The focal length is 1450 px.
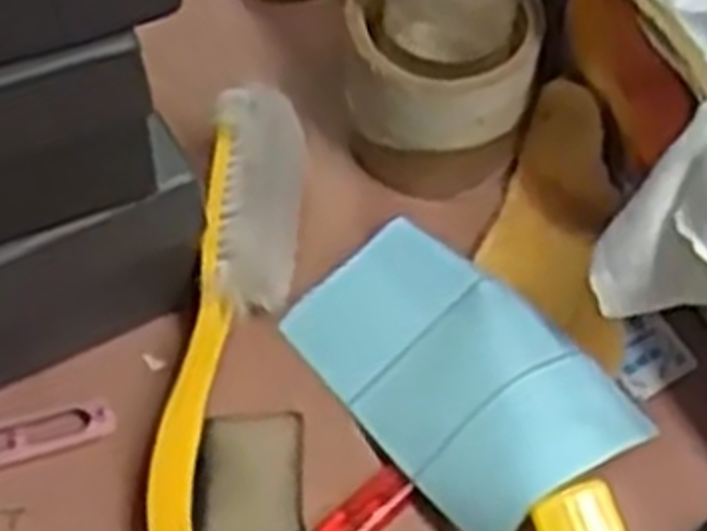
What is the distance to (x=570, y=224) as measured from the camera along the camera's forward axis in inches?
26.16

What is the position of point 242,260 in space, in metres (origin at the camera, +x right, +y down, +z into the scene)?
(-0.050, -0.002, 0.654)

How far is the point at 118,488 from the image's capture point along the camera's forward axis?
61.2cm

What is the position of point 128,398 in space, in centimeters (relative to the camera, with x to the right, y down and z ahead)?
(-9.9, 5.9, 64.1)

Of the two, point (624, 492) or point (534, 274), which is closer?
point (624, 492)

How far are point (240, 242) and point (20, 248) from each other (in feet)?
0.369

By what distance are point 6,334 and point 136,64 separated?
142mm

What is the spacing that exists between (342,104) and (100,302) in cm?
16.9

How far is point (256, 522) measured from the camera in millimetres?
605

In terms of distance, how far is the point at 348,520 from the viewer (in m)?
0.604

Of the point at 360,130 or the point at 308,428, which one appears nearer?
the point at 308,428

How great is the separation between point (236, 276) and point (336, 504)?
0.376 feet

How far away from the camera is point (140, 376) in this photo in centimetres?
65.1

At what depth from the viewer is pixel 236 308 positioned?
653mm

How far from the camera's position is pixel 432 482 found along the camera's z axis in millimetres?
598

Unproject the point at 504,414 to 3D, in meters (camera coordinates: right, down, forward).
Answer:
(0.062, 0.061, 0.596)

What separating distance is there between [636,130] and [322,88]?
164 mm

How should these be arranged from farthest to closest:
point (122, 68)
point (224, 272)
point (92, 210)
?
point (224, 272) → point (92, 210) → point (122, 68)

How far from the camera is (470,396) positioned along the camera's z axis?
612mm

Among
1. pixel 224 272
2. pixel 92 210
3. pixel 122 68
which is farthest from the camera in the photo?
pixel 224 272

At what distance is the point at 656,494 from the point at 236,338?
0.645 feet

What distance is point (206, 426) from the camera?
24.68 inches
